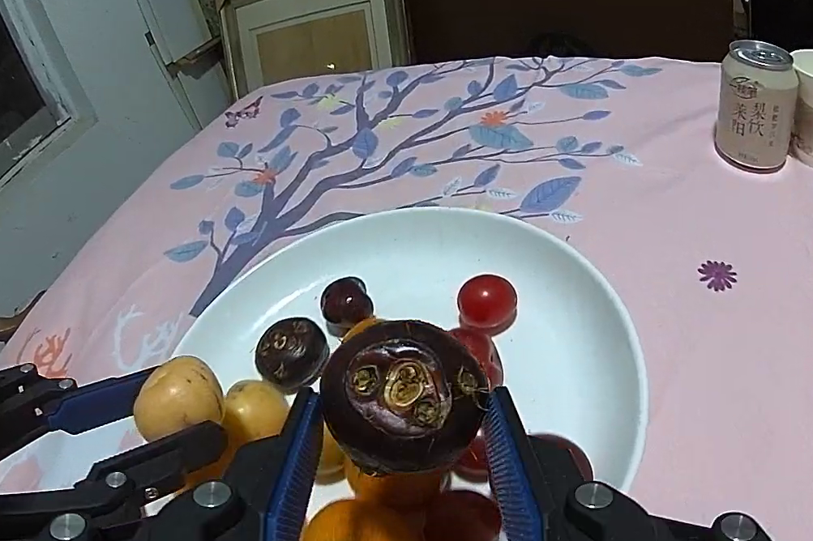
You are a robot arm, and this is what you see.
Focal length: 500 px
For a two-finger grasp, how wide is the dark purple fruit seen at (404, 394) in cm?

4.1

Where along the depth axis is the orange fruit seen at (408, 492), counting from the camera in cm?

17.8

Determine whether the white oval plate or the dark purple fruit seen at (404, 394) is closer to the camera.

dark purple fruit

